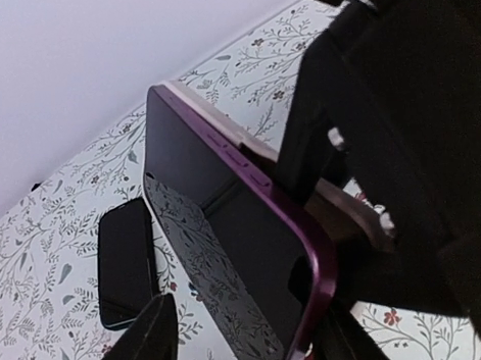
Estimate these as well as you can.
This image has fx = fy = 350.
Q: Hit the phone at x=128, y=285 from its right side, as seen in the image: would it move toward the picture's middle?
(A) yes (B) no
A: (B)
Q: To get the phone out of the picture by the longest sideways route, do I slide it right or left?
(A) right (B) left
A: (A)
